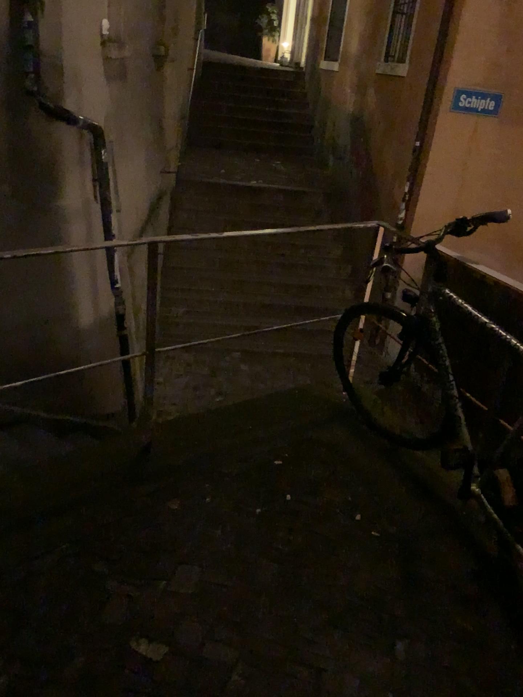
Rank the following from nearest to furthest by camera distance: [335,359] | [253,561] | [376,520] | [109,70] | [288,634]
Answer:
[288,634], [253,561], [376,520], [335,359], [109,70]

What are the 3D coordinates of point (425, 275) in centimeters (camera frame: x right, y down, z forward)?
(66, -26, 230)

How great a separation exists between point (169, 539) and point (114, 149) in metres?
2.96

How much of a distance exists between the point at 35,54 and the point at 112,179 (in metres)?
0.99

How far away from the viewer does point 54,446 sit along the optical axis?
2961 millimetres

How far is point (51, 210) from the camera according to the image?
3.37 m

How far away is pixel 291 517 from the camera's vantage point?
6.97 feet

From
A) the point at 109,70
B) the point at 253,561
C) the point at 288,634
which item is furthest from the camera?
the point at 109,70

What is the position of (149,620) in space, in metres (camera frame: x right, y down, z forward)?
(-0.32, 0.81, 1.66)

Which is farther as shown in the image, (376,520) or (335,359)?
(335,359)

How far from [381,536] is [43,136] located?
2.68 meters

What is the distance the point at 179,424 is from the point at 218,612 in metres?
1.01

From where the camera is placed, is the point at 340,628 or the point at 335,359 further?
the point at 335,359

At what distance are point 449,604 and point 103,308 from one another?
9.99ft

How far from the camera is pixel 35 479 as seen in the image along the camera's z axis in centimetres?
216

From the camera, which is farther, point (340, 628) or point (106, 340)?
point (106, 340)

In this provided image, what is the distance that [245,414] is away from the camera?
2.74 m

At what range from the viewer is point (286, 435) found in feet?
8.55

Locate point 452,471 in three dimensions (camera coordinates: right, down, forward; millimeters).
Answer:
(783, 532, 2361)

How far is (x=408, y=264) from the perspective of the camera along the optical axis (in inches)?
94.1

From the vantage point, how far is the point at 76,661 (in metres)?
1.53

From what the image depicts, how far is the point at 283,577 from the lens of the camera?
186cm

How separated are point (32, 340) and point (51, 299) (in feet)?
0.98
